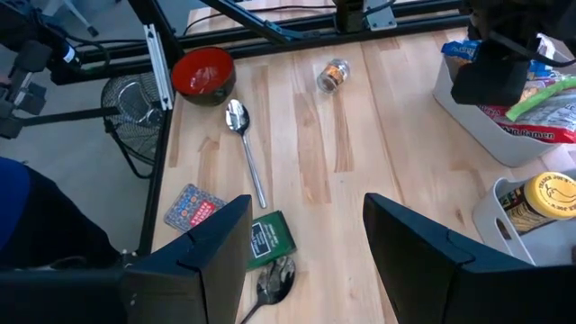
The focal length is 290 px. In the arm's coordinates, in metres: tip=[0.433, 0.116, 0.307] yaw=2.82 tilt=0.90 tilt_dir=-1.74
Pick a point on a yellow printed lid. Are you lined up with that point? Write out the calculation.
Yellow printed lid: at (551, 188)
Going straight down, the gripper lands at: (340, 295)
Error right in the picture ~ 0.225 m
Error up in the picture ~ 0.085 m
Picture right, in the arm's axes = (cos(yaw), sin(yaw)) = (cos(2.82), sin(2.82)) = (-0.949, 0.316)
Picture up, in the arm's axes = (-sin(yaw), cos(yaw)) = (-0.316, -0.949)
Move = error right * picture right + error up * picture up = 0.225 * (-0.949, 0.316) + 0.085 * (-0.316, -0.949) = (-0.240, -0.010) m
Target = tip + move = (0.433, 0.116) + (-0.240, -0.010) = (0.193, 0.106) m
Distance to move = sqrt((-0.240)**2 + (-0.010)**2) = 0.240 m
Lined up (within 0.02 m)? 0.240 >= 0.02, so no
